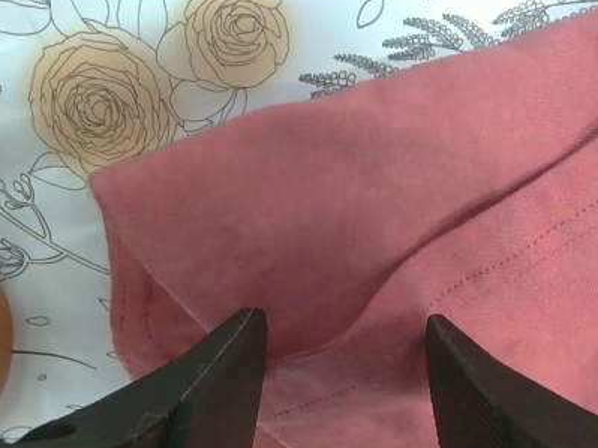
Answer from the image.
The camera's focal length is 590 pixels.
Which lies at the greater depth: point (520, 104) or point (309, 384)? point (309, 384)
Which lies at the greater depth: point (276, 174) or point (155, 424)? point (276, 174)
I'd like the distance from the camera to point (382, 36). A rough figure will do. approx. 15 cm
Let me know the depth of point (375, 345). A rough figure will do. approx. 15 cm
